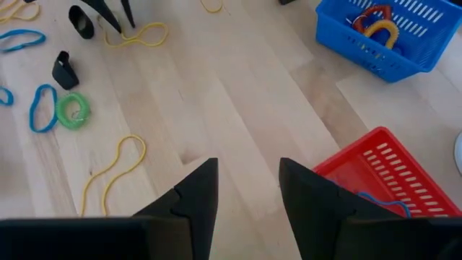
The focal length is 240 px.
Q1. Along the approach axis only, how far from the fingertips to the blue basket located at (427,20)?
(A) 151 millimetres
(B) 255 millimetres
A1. B

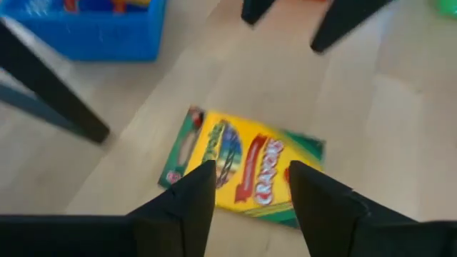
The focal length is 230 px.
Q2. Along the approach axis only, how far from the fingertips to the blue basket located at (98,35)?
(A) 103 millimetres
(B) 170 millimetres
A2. A

